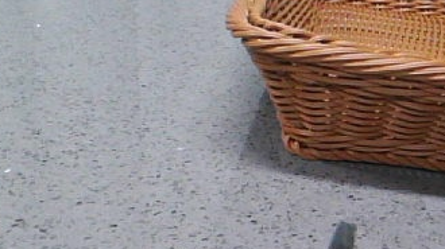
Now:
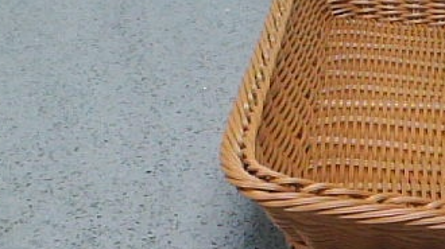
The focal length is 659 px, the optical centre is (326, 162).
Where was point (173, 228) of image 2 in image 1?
[167, 123]
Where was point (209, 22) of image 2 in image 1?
[204, 0]
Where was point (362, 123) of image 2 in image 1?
hidden
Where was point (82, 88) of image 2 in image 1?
[78, 28]
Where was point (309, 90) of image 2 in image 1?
hidden
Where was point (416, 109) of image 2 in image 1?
hidden
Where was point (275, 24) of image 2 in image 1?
out of view
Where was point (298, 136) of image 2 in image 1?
hidden
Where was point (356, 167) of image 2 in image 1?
hidden
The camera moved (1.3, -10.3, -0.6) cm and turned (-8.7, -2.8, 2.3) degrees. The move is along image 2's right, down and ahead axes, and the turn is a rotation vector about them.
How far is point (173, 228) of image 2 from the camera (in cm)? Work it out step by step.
Match in image 1: (167, 123)
Lens distortion: small
Corrected for the turn = (167, 123) rotated by (8.7, 2.8, -2.3) degrees = (194, 28)
Shift in y = 28 - 228 = -200 px
Pixels from centre = 28 - 162 = -134 px
Depth = (focal length * move down - pixels from centre * move ahead) / shift = (659 * (-10.3) - (-134) * (-0.6)) / (-200) = (-6787.7 - 80.4) / (-200) = -6868.1 / (-200) = 34.3 cm
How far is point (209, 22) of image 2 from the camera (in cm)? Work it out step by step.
Match in image 1: (204, 0)
Lens distortion: small
Corrected for the turn = (204, 0) rotated by (8.7, 2.8, -2.3) degrees = (223, -105)
Shift in y = -105 - 22 = -127 px
Pixels from centre = -105 - 162 = -267 px
Depth = (focal length * move down - pixels from centre * move ahead) / shift = (659 * (-10.3) - (-267) * (-0.6)) / (-127) = (-6787.7 - 160.2) / (-127) = -6947.9 / (-127) = 54.7 cm
